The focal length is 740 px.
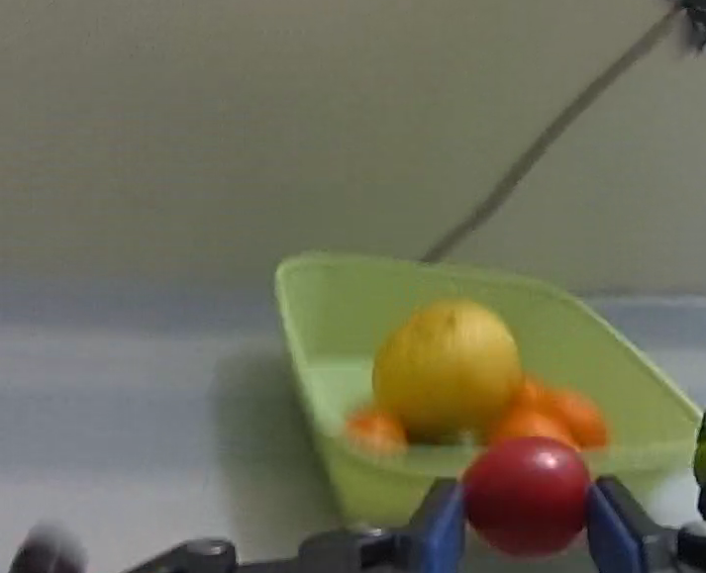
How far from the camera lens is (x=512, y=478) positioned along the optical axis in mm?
147

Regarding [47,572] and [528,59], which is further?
[528,59]

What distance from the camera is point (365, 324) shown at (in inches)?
15.27

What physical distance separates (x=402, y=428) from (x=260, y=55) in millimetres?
227

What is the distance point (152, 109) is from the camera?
39.9 centimetres

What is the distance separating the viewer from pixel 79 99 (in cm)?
38.1

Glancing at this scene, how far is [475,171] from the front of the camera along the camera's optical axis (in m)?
0.489

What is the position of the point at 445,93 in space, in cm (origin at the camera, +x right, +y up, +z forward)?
(5.5, 12.2, 45.5)

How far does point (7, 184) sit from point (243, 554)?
25.9 centimetres

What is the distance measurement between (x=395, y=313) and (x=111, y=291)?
0.168 m

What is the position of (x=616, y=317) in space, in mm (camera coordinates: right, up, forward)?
(198, -23, 532)

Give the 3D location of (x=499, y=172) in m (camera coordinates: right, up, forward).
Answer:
(0.099, 0.079, 0.495)

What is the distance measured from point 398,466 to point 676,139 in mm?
419

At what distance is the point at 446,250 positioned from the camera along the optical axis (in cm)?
51.2

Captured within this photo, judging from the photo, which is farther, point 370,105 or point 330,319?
point 370,105

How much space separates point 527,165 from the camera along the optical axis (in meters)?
0.500

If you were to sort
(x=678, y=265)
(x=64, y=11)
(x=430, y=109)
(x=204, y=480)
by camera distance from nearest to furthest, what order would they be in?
(x=204, y=480), (x=64, y=11), (x=430, y=109), (x=678, y=265)

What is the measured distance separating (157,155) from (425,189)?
17.6cm

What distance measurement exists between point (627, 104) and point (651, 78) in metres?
0.028

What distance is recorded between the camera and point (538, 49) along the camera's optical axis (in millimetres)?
459

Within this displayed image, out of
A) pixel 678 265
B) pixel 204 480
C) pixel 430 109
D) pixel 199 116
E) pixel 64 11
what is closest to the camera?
pixel 204 480

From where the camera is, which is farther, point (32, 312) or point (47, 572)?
point (32, 312)

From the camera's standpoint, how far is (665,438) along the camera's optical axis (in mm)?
302
